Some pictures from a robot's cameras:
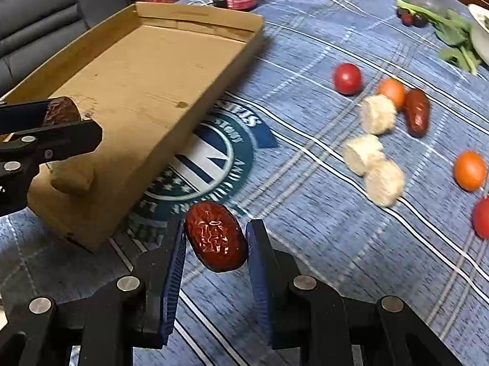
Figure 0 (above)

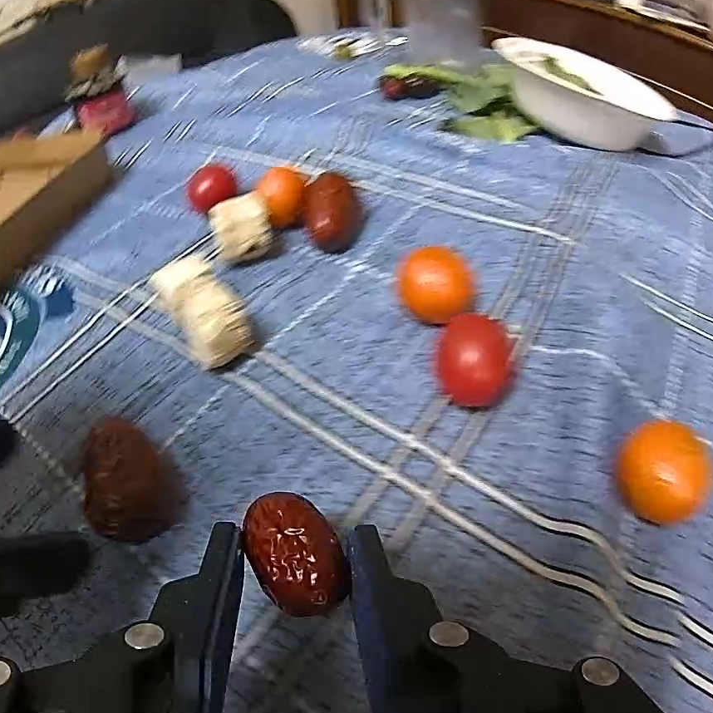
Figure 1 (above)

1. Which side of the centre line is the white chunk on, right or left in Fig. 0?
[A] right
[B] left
A
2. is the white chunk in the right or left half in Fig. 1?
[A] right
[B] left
B
